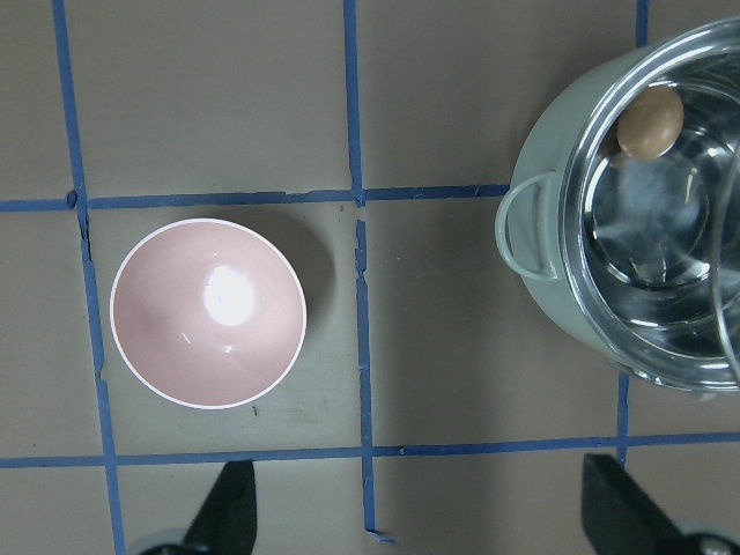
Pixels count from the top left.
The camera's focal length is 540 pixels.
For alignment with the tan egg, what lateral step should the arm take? Right 17.9 cm
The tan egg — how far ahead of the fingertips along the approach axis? 23.4 cm
